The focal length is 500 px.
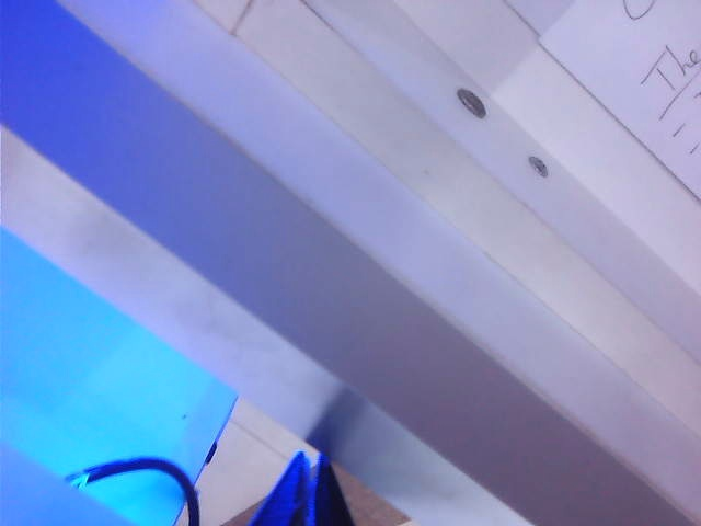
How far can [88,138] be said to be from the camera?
3.51 inches

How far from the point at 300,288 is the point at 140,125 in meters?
0.04

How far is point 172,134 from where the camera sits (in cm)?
9.0

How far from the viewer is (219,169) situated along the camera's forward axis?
0.09m

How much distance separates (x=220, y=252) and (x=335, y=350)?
0.03 meters

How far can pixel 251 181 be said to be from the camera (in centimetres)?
9.2

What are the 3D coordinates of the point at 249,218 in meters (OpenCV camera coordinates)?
(-0.020, -0.008, 0.093)

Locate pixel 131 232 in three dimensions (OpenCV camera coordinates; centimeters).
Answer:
(-4.1, -0.5, 9.2)

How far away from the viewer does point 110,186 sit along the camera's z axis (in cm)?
9.0

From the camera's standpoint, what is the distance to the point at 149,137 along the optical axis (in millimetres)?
90

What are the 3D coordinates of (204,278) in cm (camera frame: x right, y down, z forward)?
(-2.8, 0.3, 9.2)

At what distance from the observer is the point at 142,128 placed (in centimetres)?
9.0

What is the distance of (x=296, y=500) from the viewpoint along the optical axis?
79mm

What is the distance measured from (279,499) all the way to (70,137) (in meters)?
0.07

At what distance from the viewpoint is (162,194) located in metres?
0.09
